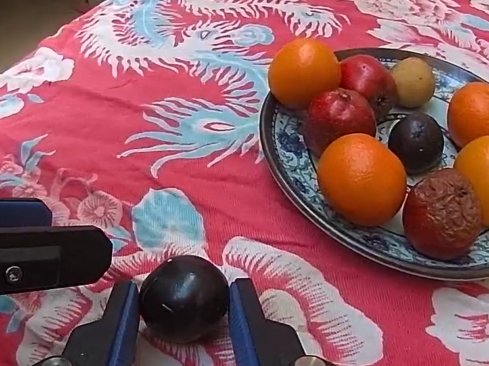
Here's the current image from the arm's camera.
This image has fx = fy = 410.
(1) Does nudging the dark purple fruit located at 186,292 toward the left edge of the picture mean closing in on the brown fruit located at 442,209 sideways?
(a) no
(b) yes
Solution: (a)
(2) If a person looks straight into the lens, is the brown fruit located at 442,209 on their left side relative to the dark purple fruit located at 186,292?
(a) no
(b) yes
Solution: (b)
